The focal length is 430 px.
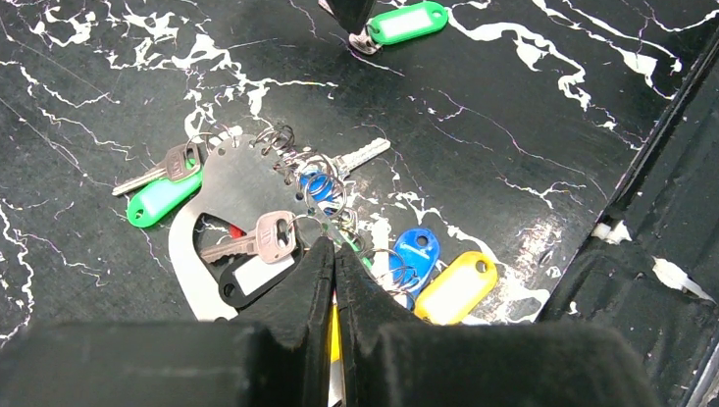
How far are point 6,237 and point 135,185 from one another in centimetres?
7.7

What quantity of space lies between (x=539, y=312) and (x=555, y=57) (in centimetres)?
14.6

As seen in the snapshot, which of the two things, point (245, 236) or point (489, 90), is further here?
point (489, 90)

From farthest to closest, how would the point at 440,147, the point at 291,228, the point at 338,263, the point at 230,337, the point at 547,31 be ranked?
the point at 547,31, the point at 440,147, the point at 291,228, the point at 338,263, the point at 230,337

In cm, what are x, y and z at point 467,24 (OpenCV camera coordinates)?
(6.5, -10.8, 25.7)

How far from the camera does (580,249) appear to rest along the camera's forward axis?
22.1cm

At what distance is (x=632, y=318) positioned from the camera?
0.692 ft

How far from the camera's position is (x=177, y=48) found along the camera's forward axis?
0.256 meters

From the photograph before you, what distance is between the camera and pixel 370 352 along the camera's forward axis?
43mm

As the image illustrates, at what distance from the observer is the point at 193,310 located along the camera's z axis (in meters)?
0.208

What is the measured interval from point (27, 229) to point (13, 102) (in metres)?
0.085

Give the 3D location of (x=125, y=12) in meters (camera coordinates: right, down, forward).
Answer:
(-0.152, -0.124, 0.264)

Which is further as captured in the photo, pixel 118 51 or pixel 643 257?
pixel 118 51

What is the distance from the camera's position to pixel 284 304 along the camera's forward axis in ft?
0.286

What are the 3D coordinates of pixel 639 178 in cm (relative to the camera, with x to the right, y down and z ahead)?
(14.9, -1.3, 23.1)

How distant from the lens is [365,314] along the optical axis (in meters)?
0.082

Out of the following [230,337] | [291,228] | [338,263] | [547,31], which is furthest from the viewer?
[547,31]

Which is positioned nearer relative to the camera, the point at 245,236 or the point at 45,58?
the point at 245,236

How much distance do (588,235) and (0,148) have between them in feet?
1.090

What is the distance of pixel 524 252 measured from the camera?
217mm

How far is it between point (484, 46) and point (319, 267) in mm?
196

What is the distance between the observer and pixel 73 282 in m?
0.215

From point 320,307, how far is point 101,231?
18.9cm
